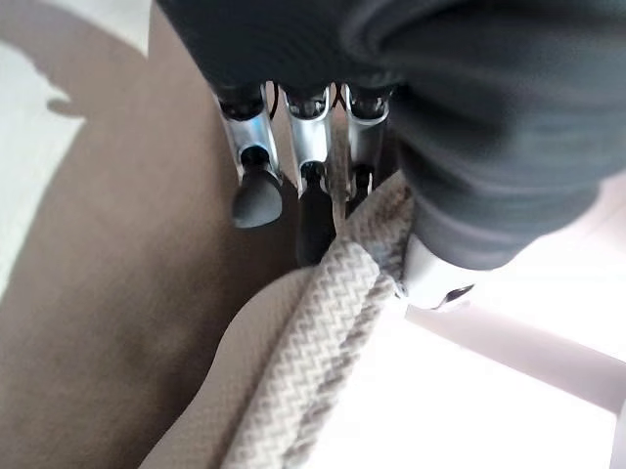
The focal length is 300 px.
Depth of the point at (245,420) from the viewer? [inches]
=> approximately 3.7 inches
How far is the point at (352,183) from where the picture was taken? [inches]
=> approximately 5.9 inches
Which of the point at (471,201) and the point at (351,319) is at the front, depth-wise?
=> the point at (471,201)
Give the 3D distance separating the point at (352,183) and the point at (245,420). [inches]
=> approximately 4.3 inches
depth of the point at (609,35)
[inches]
=> approximately 1.5 inches
So how far is the point at (609,35) from the point at (462,258)? [inches]
=> approximately 2.1 inches
